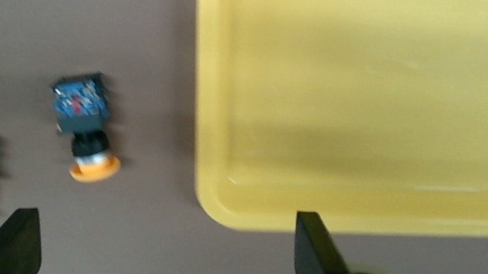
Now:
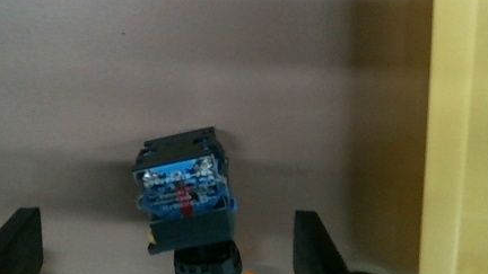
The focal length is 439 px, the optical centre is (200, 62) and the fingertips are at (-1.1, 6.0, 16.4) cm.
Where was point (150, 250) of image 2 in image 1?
[58, 133]
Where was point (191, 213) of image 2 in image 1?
[79, 113]
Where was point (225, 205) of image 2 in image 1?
[98, 111]
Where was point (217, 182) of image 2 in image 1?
[94, 97]
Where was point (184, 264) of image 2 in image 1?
[75, 141]
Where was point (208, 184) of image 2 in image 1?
[89, 98]
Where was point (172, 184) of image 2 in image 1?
[70, 97]
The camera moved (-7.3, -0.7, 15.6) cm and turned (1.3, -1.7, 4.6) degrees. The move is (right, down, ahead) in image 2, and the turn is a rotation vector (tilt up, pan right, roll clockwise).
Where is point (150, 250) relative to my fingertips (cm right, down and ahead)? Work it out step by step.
Same point in image 1: (58, 133)
Lens distortion: small
Without the rotation = (58, 133) rotated by (-1.3, 1.7, -4.6) degrees = (78, 153)
Disparity in y = 153 - 250 = -97 px
Pixels from centre = 153 - 62 = 91 px
Depth = (focal length × move down - pixels from centre × move ahead) / disparity = (439 × (-0.7) - 91 × 15.6) / (-97) = (-307.3 - 1419.6) / (-97) = -1726.9 / (-97) = 17.8 cm
Right of the camera = (x - centre x) × depth / focal length = (150 - 200) × 17.8 / 439 = -2.0 cm
Down from the camera = (y - centre y) × depth / focal length = (250 - 62) × 17.8 / 439 = 7.6 cm
From the fingertips = (right, down, depth) - fingertips = (-2.0, 7.6, 17.8) - (-1.1, 6.0, 16.4) = (-0.9, 1.6, 1.4) cm
Between the fingers? no
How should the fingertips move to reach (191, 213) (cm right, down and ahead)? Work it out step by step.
Same point in image 1: (79, 113)
Lens distortion: small
Without the rotation = (79, 113) rotated by (-1.3, 1.7, -4.6) degrees = (97, 132)
Disparity in x = 97 - 191 = -94 px
Pixels from centre = 97 - 200 = -103 px
Depth = (focal length × move right - pixels from centre × move ahead) / disparity = (439 × (-7.3) - (-103) × 15.6) / (-94) = (-3204.7 - (-1606.8)) / (-94) = -1597.9 / (-94) = 17.0 cm
Right of the camera = (x - centre x) × depth / focal length = (191 - 200) × 17.0 / 439 = -0.3 cm
Down from the camera = (y - centre y) × depth / focal length = (213 - 62) × 17.0 / 439 = 5.8 cm
From the fingertips = (right, down, depth) - fingertips = (-0.3, 5.8, 17.0) - (-1.1, 6.0, 16.4) = (0.8, -0.2, 0.6) cm
Between the fingers? maybe
